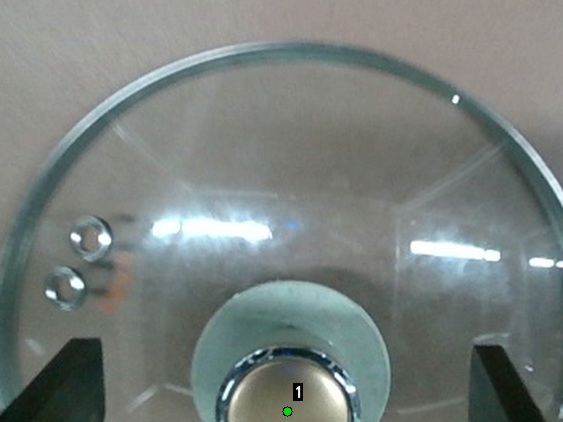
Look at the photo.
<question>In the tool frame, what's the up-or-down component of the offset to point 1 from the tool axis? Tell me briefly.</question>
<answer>About 1.0 in down.</answer>
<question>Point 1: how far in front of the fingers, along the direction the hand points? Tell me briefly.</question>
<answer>1.1 in in the pointing direction.</answer>
